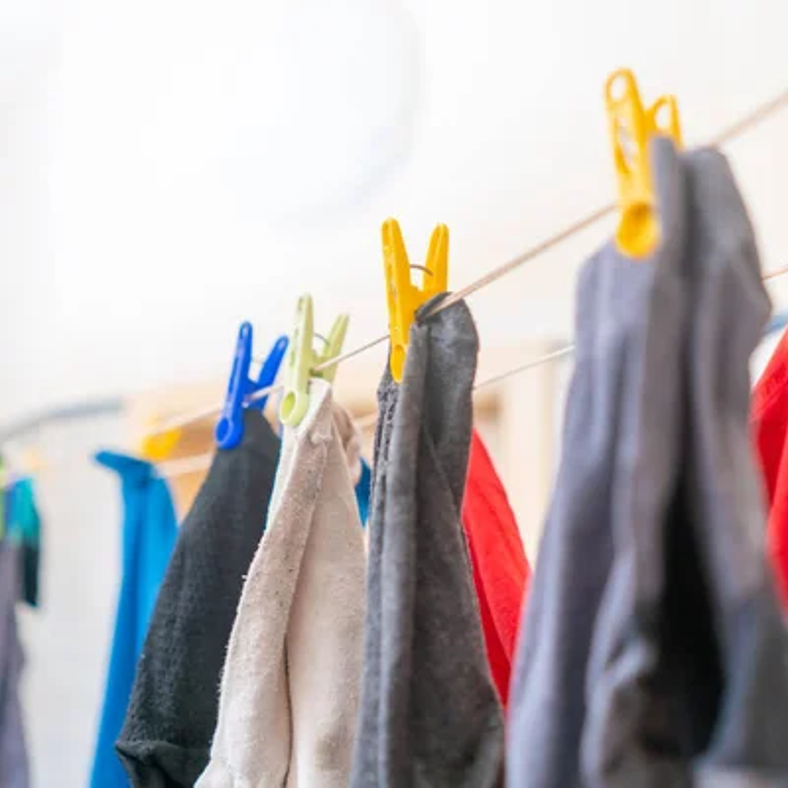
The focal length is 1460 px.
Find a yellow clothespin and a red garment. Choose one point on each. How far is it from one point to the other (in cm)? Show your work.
Yellow clothespin: pixel (637, 158), depth ~ 60.8 cm
Red garment: pixel (495, 560), depth ~ 79.1 cm
Offset in the image plane ~ 19.3 cm
Depth offset = 79.1 - 60.8 = 18.3 cm
Straight-line distance = sqrt(offset in the image plane**2 + depth offset**2) = sqrt(19.3**2 + 18.3**2) = 26.6 cm
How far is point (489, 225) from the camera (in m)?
1.170
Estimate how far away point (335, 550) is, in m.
0.800
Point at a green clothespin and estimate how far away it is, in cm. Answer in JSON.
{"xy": [308, 361], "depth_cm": 84.9}
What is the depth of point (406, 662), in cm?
65.9
